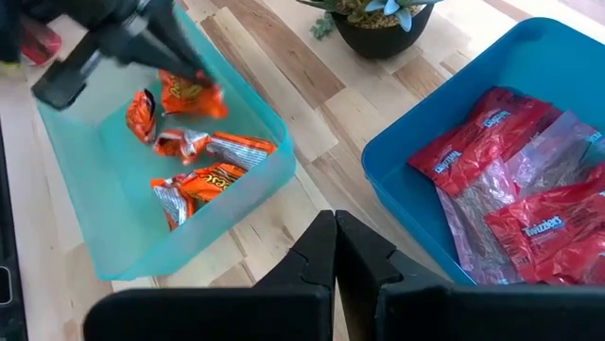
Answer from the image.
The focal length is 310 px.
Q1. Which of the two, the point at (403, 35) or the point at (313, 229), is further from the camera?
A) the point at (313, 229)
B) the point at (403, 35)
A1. B

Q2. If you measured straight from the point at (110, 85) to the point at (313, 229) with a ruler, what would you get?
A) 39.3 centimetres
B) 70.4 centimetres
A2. A

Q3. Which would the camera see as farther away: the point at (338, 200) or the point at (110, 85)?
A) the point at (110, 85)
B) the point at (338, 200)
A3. A

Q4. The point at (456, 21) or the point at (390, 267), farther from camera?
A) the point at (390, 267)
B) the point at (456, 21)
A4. B

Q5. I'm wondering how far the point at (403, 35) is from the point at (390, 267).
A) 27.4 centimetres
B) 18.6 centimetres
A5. A

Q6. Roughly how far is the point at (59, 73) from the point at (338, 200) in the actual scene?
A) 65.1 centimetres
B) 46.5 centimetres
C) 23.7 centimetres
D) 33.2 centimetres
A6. C

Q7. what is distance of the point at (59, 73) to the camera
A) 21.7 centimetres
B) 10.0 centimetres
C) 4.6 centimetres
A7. A

